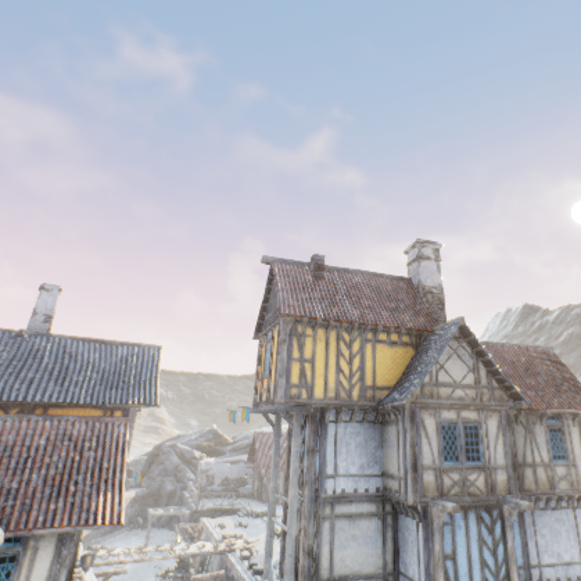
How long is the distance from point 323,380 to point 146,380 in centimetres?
997

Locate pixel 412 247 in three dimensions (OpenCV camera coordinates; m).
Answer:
(6.20, -2.14, 21.46)

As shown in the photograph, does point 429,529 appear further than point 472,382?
No

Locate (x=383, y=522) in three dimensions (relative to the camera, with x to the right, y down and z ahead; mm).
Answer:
(3469, 8178, 16601)

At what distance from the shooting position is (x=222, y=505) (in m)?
42.0

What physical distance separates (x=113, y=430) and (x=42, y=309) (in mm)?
8519

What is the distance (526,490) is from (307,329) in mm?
10219

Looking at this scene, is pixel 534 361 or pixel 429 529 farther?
pixel 534 361

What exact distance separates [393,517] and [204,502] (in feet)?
106

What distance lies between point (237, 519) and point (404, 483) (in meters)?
25.2

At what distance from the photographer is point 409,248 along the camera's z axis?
21695 millimetres

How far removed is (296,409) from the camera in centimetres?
1700

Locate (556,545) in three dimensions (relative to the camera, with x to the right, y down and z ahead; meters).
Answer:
(10.22, 9.65, 16.91)

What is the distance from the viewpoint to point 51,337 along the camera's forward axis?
22736mm

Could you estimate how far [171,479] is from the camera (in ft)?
182

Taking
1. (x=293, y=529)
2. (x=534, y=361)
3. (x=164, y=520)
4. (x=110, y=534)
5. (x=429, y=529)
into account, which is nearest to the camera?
(x=429, y=529)

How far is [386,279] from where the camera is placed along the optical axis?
822 inches

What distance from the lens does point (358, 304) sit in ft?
60.4

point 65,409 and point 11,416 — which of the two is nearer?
point 11,416

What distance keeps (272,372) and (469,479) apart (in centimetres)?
778

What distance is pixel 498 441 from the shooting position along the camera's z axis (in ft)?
51.7

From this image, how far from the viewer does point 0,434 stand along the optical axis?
16335mm

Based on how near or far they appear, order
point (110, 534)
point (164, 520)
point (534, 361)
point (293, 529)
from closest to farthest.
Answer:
point (293, 529) → point (534, 361) → point (110, 534) → point (164, 520)
